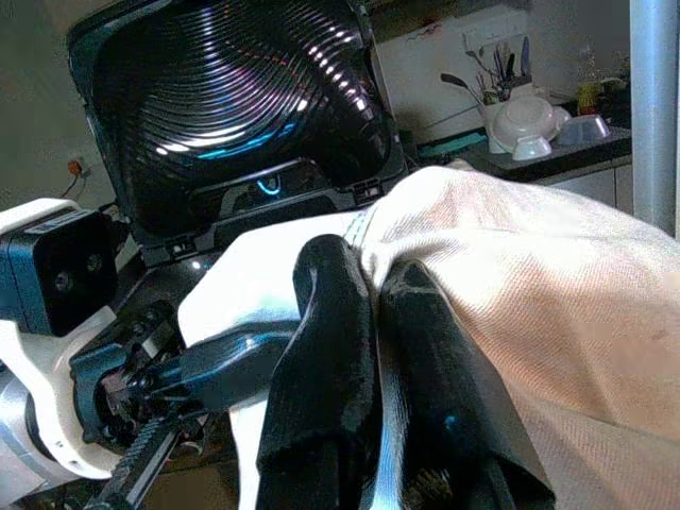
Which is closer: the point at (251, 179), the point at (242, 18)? point at (242, 18)
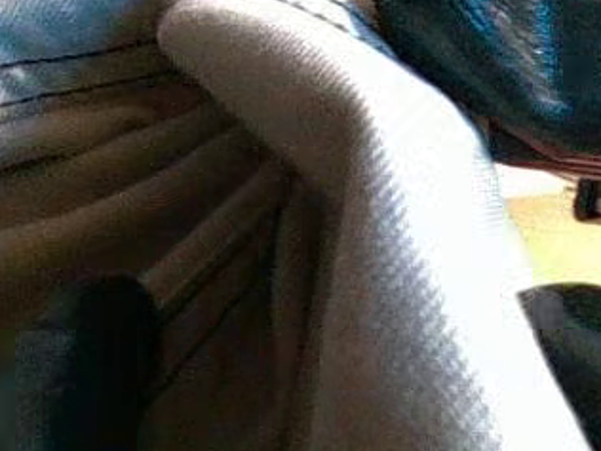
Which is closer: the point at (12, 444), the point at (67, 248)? point at (12, 444)
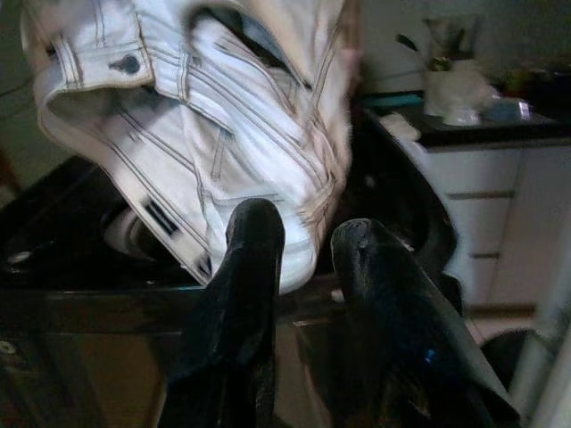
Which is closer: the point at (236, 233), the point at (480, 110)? point at (236, 233)
